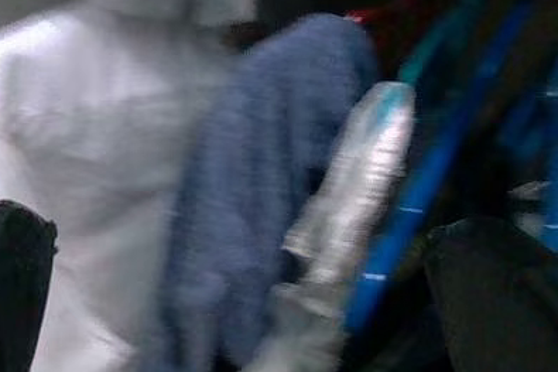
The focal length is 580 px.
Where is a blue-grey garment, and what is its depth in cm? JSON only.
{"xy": [253, 187], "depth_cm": 21.5}
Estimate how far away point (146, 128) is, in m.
0.310
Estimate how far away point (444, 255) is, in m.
0.094
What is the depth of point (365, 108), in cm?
22.5
